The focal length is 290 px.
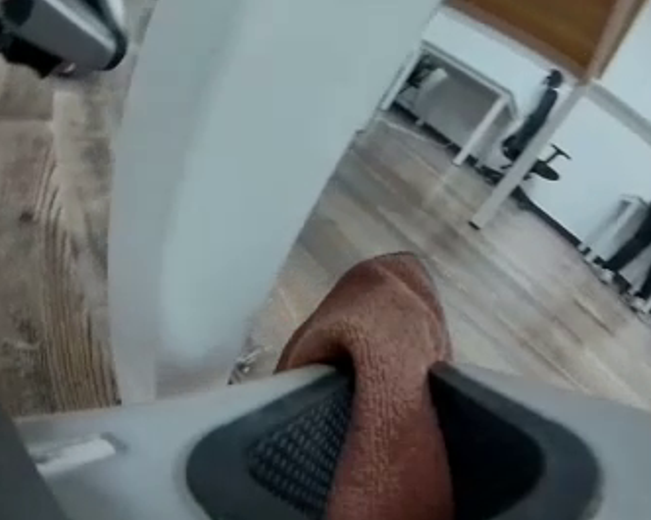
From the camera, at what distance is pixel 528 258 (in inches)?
41.65

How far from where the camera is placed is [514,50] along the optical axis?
7.176ft

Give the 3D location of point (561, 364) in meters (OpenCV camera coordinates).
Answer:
(0.518, 0.262, 0.528)

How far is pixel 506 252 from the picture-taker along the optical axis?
97.7 cm

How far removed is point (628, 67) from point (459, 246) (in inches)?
119.04

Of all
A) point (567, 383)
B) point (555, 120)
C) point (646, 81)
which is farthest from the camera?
point (646, 81)

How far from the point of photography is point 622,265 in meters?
1.538

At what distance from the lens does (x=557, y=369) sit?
501 mm

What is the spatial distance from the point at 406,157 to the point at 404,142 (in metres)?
0.402

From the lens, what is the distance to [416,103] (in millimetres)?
3102

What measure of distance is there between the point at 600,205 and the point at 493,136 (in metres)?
1.364

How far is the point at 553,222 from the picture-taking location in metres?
2.456

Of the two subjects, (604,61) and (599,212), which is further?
(599,212)

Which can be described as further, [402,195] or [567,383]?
[402,195]

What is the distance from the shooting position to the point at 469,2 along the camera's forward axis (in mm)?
778

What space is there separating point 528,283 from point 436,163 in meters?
1.096

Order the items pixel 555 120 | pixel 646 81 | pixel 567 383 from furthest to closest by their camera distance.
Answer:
pixel 646 81 → pixel 555 120 → pixel 567 383

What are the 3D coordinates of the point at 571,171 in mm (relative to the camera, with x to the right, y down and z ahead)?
(2430, -839, 2194)

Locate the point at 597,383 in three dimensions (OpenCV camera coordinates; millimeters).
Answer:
(638, 341, 519)

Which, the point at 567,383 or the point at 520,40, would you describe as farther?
the point at 520,40

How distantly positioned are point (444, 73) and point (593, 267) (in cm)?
264.0

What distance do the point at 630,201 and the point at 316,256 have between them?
300.3 centimetres

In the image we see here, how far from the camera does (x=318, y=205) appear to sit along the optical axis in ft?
1.953
